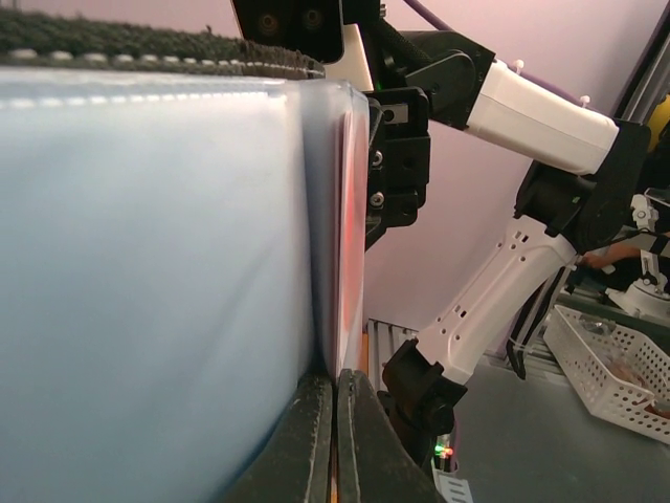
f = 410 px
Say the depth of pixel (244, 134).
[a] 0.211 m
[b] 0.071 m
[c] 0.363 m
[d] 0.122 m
[b] 0.071 m
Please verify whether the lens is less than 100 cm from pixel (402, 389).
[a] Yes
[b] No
[a] Yes
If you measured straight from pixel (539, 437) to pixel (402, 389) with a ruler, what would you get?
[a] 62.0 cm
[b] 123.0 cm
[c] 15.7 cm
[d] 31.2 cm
[d] 31.2 cm
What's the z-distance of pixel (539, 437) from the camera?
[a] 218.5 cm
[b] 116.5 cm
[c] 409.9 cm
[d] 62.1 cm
[d] 62.1 cm
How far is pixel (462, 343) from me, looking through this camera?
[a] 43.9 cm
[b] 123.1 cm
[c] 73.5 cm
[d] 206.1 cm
[a] 43.9 cm
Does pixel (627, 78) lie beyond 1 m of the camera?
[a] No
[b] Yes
[a] No
